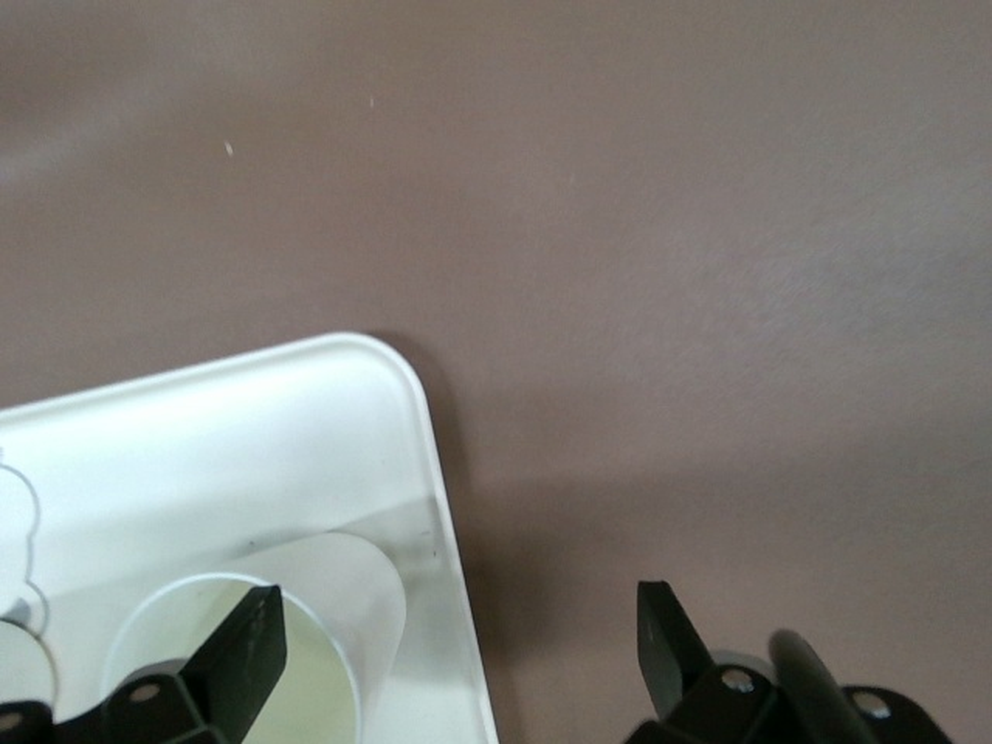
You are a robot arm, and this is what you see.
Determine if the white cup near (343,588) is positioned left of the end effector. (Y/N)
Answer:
Y
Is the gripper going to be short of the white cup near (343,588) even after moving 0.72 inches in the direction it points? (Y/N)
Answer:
Y
